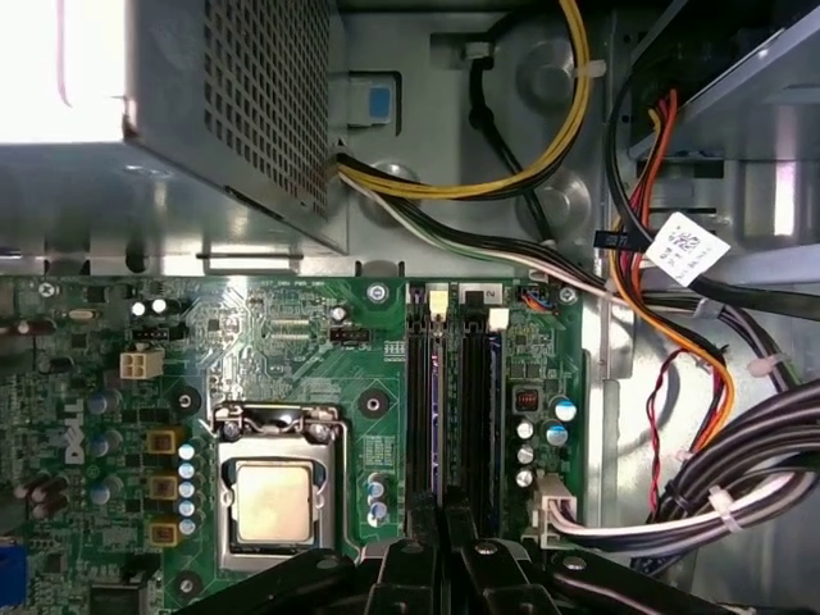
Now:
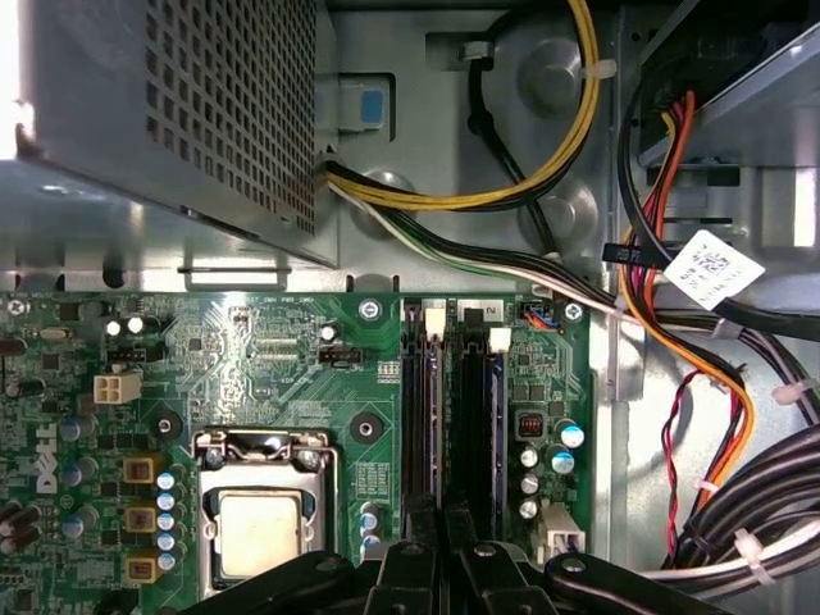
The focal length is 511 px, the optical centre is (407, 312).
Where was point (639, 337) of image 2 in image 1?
[629, 320]
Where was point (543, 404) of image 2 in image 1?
[539, 381]
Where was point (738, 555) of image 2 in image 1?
[712, 509]
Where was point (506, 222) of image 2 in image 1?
[505, 211]
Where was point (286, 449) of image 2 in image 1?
[298, 422]
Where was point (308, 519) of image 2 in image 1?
[319, 488]
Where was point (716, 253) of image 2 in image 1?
[689, 232]
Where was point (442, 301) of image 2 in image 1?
[445, 285]
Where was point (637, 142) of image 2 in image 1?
[627, 137]
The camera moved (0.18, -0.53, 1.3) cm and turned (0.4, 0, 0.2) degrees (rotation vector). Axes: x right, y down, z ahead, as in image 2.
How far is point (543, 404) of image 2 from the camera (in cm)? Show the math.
In image 1: (539, 381)
Lens distortion: small
Without the rotation = (539, 381) rotated by (-0.4, 0, -0.2) degrees = (539, 384)
Disparity in y = 384 - 404 = -20 px
Pixels from centre = 384 - 312 = 72 px
Depth = (focal length * move down - pixels from centre * move ahead) / disparity = (511 * (-0.53) - 72 * 1.3) / (-20) = (-270.83 - 93.6) / (-20) = -364.43 / (-20) = 18.2 cm
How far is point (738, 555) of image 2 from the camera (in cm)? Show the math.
In image 1: (712, 509)
Lens distortion: small
Without the rotation = (712, 509) rotated by (-0.4, 0, -0.2) degrees = (714, 512)
Disparity in y = 512 - 555 = -43 px
Pixels from centre = 512 - 312 = 200 px
Depth = (focal length * move down - pixels from centre * move ahead) / disparity = (511 * (-0.53) - 200 * 1.3) / (-43) = (-270.83 - 260) / (-43) = -530.83 / (-43) = 12.3 cm
